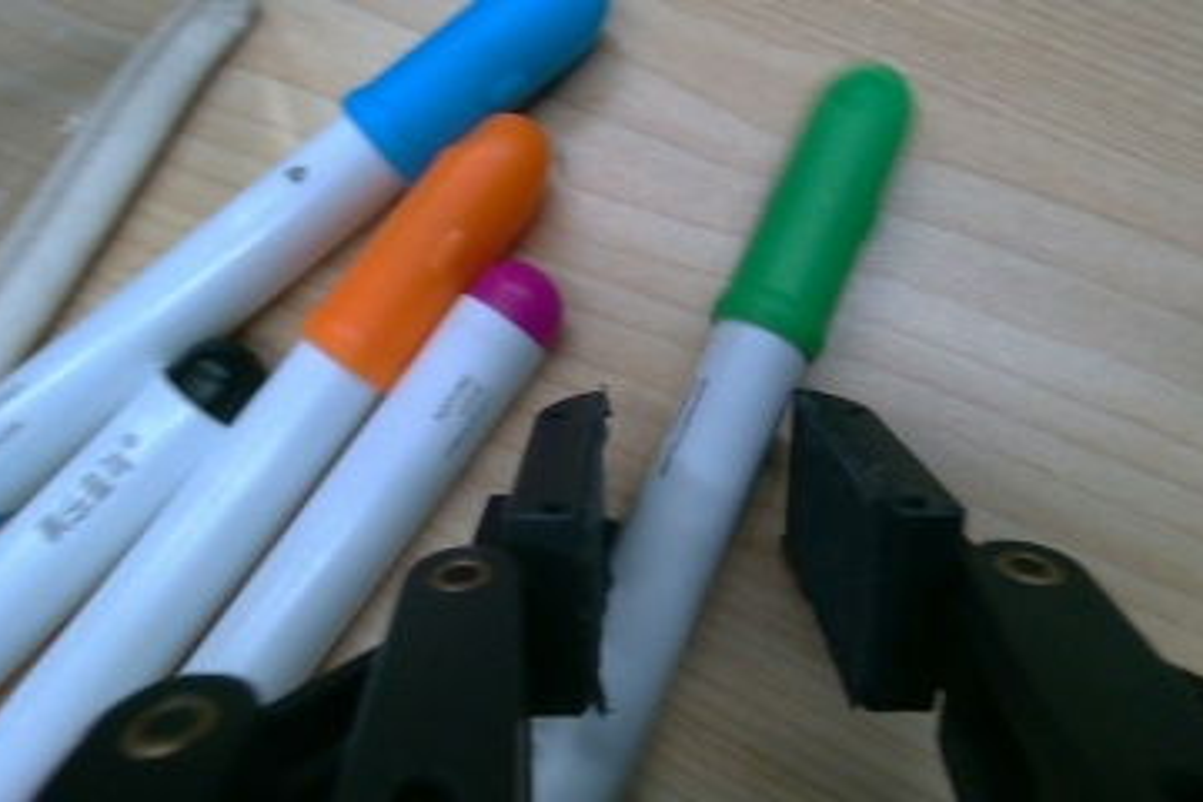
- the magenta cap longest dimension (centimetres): 1.3
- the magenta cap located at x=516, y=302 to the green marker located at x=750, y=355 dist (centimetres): 3.5
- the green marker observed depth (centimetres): 10.7
